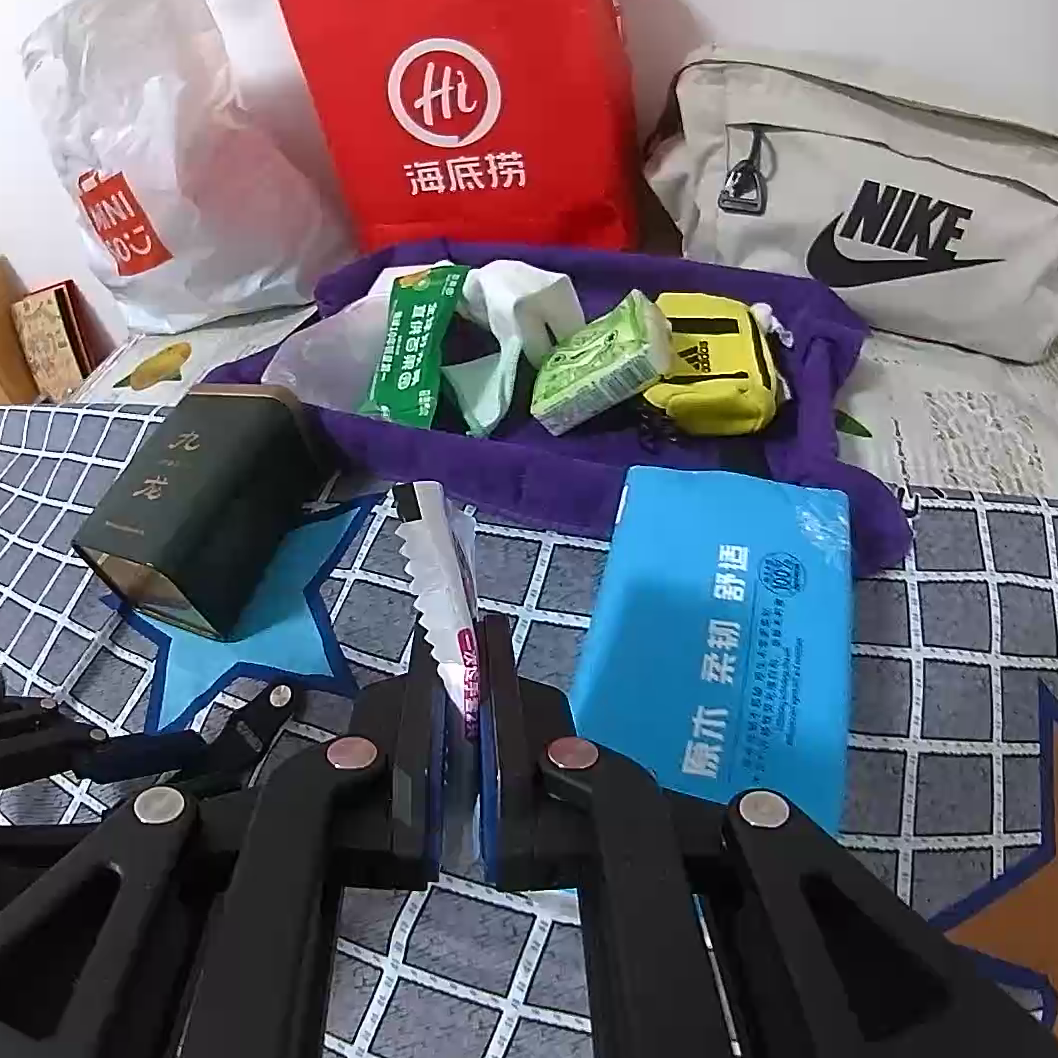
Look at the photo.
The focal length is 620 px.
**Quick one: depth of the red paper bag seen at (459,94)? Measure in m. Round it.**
0.37 m

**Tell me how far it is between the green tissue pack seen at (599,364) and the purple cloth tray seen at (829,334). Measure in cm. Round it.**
14 cm

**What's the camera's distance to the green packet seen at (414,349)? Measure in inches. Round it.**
14 in

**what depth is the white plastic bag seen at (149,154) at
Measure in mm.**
377 mm

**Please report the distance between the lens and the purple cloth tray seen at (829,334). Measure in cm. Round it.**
29 cm

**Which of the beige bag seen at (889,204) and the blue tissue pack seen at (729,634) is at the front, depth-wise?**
the blue tissue pack

